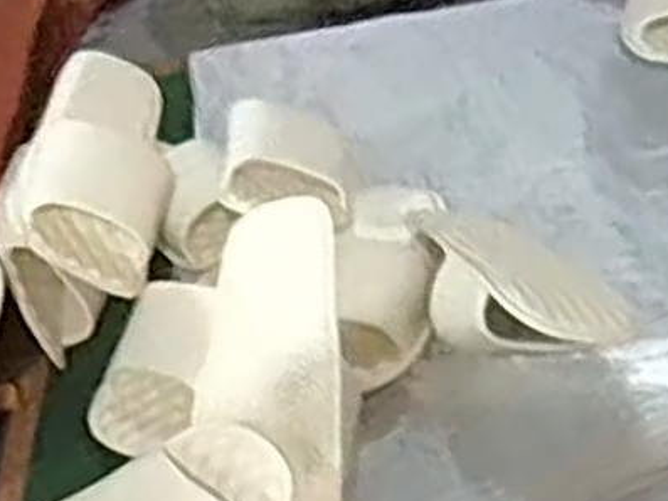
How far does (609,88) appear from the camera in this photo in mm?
1009

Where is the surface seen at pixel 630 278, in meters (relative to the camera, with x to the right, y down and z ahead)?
(0.192, 0.019, 0.800)

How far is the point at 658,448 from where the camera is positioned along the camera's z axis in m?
0.671

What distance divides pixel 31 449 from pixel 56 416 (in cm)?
3.1

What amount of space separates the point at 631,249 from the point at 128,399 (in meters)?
0.352

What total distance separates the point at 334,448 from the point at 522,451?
0.115 metres

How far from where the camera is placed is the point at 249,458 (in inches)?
25.36

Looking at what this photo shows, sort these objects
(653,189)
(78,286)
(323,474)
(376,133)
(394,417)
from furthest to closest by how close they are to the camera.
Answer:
(376,133) > (653,189) > (78,286) > (394,417) > (323,474)

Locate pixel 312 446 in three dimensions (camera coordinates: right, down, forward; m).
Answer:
(-0.012, 0.108, 0.654)

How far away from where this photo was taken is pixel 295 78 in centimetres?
111.0

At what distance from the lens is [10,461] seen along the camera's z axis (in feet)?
2.395

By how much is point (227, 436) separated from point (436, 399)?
13.4 centimetres

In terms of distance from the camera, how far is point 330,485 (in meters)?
0.635

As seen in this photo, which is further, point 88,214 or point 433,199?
point 433,199

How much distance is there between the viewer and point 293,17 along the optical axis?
2701 mm

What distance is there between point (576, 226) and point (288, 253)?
9.16 inches

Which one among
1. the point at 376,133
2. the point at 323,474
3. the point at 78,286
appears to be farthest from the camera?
the point at 376,133

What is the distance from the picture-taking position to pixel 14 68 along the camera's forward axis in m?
0.966

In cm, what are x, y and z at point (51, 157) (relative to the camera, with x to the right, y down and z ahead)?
(-19.0, -6.3, 79.4)

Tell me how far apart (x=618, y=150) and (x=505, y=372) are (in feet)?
0.906

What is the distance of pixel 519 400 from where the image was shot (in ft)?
2.338

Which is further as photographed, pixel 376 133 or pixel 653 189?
pixel 376 133

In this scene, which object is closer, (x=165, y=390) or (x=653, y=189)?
(x=165, y=390)
